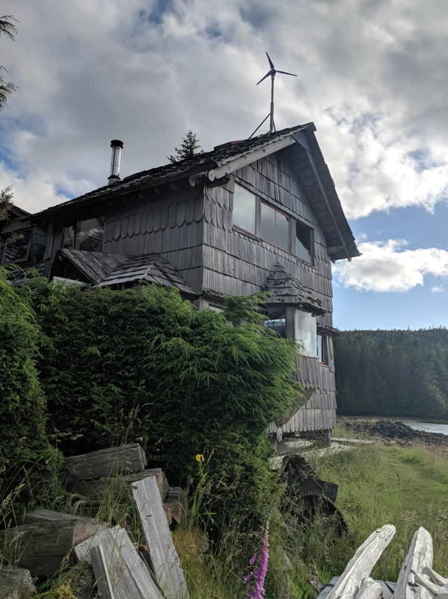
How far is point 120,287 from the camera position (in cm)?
905

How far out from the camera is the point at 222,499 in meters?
4.20

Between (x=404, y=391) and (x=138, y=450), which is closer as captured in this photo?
(x=138, y=450)

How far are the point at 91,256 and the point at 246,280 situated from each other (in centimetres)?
364

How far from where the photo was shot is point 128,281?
28.3 ft

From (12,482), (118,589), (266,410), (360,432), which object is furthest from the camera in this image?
(360,432)

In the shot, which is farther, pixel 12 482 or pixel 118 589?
pixel 12 482

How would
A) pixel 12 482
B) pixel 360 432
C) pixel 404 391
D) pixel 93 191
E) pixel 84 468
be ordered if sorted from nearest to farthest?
pixel 12 482 < pixel 84 468 < pixel 93 191 < pixel 360 432 < pixel 404 391

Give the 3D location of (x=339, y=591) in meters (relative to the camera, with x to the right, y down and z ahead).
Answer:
(0.90, 2.29, 3.53)

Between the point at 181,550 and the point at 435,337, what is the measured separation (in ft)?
193

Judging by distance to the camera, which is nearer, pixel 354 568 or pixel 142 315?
pixel 354 568

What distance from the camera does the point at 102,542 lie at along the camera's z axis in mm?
2971

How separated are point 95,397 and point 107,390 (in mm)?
169

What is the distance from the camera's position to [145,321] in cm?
489

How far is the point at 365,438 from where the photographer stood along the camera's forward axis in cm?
1700

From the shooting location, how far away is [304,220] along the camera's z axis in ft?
46.2

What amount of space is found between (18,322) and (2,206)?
1318 cm

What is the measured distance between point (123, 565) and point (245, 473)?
67.3 inches

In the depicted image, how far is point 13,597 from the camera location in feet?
8.13

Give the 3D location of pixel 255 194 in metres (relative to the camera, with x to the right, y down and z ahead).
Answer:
(0.83, -2.76, 11.90)

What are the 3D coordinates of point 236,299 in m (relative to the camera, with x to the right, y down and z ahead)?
(0.17, 0.00, 5.86)

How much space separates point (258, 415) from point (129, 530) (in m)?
1.77

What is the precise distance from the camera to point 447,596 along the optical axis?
323 centimetres
